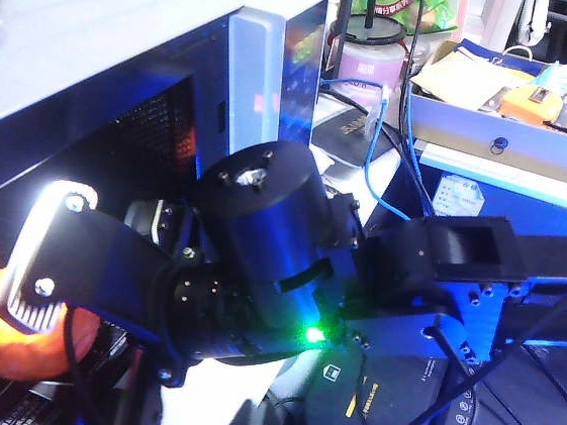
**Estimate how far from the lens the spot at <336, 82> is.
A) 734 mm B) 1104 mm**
A

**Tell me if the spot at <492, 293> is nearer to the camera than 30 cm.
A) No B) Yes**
B

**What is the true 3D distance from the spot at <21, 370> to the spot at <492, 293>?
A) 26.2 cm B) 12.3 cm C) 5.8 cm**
A

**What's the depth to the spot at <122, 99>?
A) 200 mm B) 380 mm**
A

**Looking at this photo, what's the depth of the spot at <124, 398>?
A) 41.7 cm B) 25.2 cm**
B

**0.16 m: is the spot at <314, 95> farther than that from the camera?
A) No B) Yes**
B

